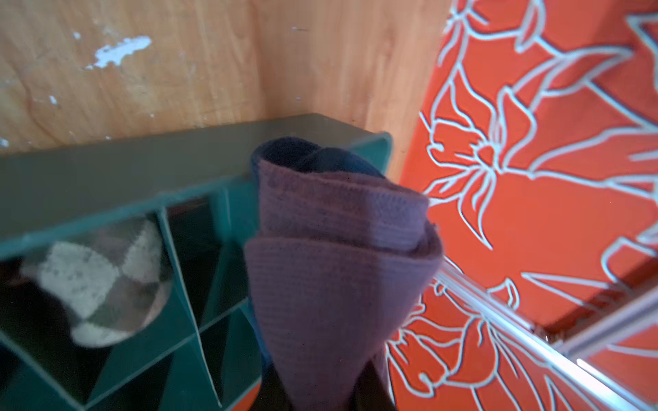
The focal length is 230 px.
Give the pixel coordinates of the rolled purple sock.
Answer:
[338,266]

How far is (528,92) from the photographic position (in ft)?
1.104

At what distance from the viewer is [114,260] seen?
0.109 metres

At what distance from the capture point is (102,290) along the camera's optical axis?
0.108 m

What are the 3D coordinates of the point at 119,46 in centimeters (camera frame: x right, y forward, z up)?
(-10.5, 11.9, 7.5)

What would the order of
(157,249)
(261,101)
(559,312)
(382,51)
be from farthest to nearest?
(559,312), (382,51), (261,101), (157,249)

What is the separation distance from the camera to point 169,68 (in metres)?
0.137

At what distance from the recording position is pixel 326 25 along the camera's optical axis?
0.657 feet

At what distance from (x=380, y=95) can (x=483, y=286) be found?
46.1cm

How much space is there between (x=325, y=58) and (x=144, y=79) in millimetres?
147

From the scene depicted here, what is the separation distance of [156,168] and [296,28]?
14.7 cm

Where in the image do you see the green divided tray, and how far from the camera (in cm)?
[106,170], 10.2 cm

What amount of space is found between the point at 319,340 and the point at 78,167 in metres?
0.126

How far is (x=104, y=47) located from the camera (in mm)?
115

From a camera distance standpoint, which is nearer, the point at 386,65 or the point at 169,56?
the point at 169,56

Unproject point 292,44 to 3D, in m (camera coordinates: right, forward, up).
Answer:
(-0.024, 0.186, 0.117)

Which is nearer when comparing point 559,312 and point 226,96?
point 226,96

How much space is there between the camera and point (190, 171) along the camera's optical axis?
4.24 inches

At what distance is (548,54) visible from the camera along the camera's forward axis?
30.9cm

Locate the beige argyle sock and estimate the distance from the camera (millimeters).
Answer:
(96,284), 106 millimeters
